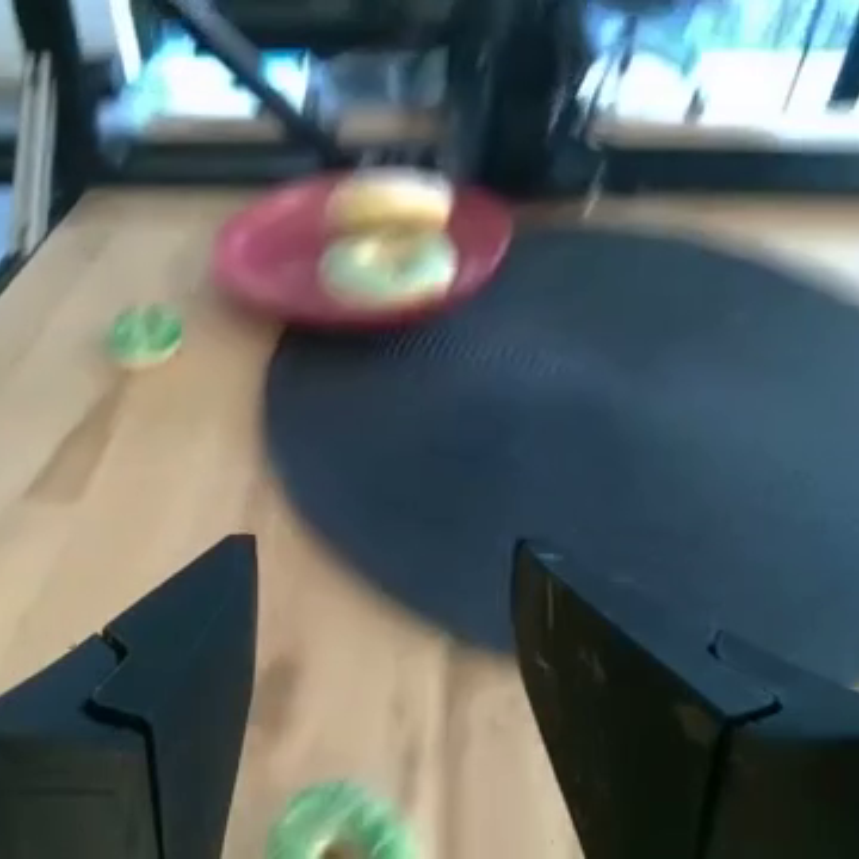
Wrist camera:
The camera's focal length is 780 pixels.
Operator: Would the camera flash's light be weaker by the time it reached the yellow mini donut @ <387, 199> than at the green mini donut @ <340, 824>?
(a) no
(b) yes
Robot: (b) yes
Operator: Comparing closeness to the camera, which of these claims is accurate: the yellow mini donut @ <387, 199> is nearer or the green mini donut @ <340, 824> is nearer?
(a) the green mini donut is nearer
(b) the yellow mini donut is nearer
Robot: (a) the green mini donut is nearer
